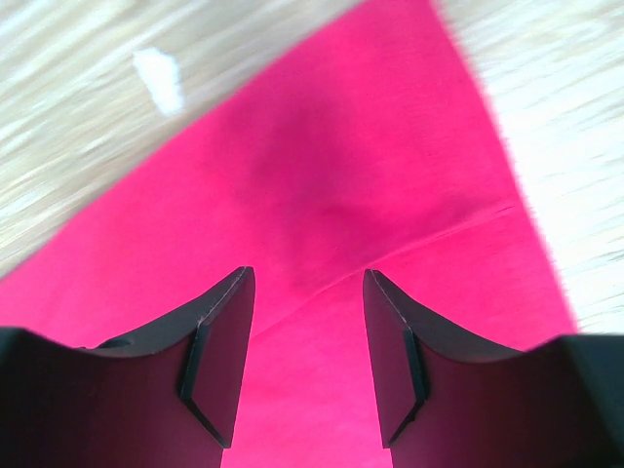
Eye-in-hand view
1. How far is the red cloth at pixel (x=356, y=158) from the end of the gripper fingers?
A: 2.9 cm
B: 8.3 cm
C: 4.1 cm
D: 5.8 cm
D
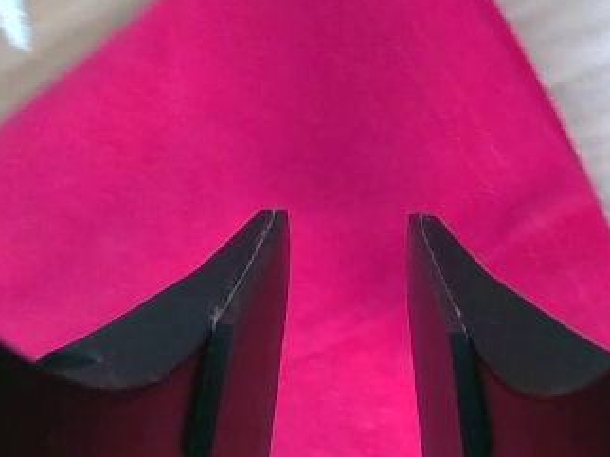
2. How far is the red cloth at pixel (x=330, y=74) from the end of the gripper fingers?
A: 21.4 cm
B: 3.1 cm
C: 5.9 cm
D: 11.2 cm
C
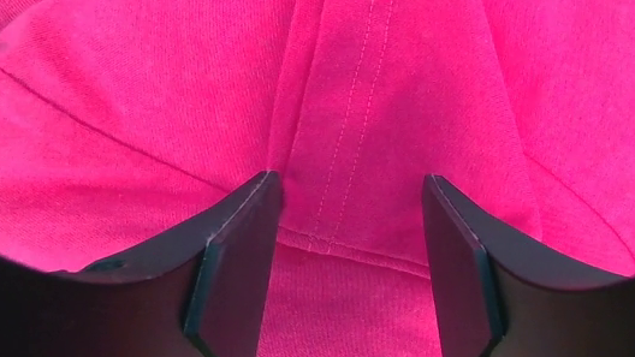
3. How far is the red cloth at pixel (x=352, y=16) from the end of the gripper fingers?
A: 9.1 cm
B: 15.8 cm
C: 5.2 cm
C
